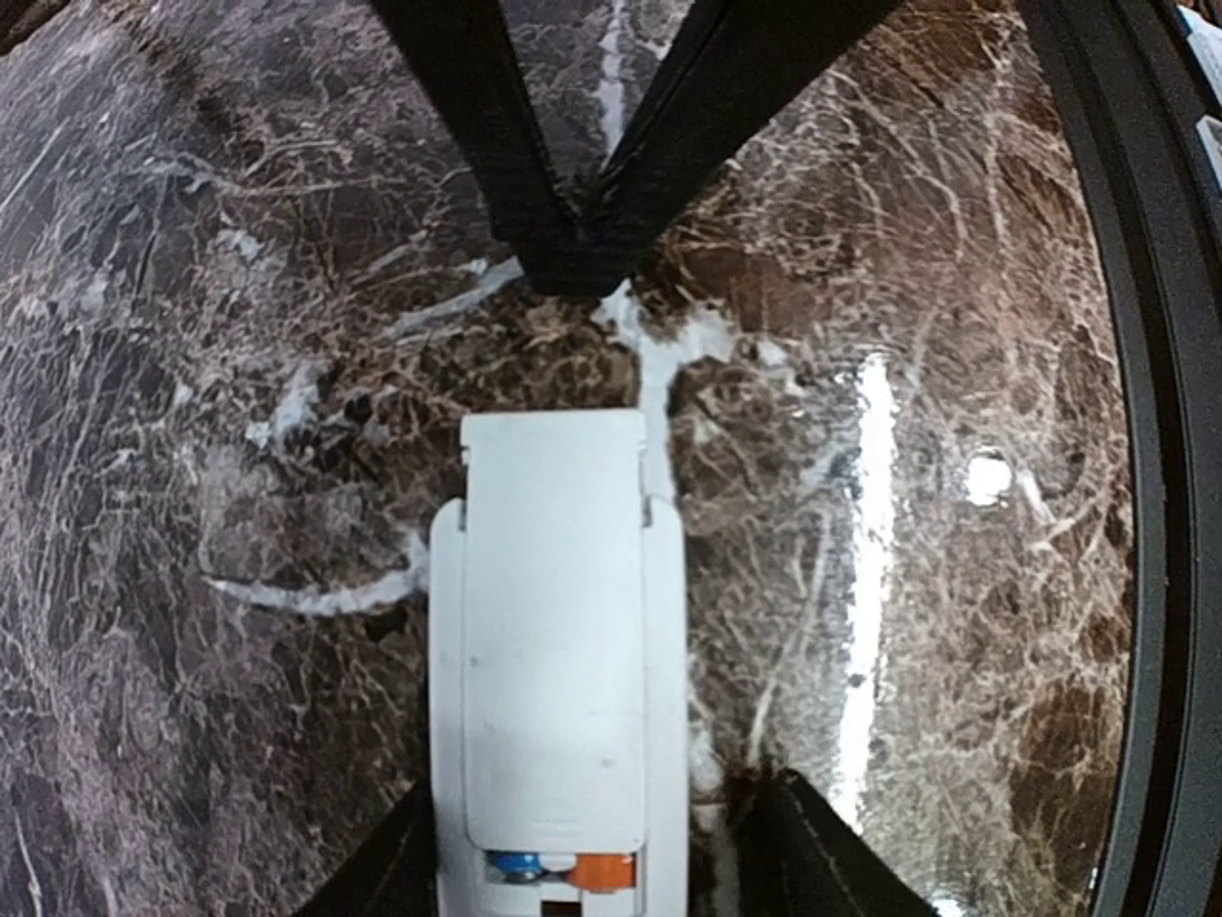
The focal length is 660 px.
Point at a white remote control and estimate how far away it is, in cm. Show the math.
Pixel: (554, 650)
Edge pixels: (428, 659), (686, 659)
Span in pixels = 686 - 428 = 258 px
Real span ≈ 3.4 cm
Depth = focal length * real span / span in pixels = 660 * 3.4 / 258 = 8.7 cm
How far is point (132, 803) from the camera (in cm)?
10.2
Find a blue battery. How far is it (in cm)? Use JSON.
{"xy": [508, 868], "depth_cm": 7.7}
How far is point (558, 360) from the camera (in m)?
0.116
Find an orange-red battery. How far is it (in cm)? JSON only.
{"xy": [604, 870], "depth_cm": 7.6}
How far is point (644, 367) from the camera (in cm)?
11.5
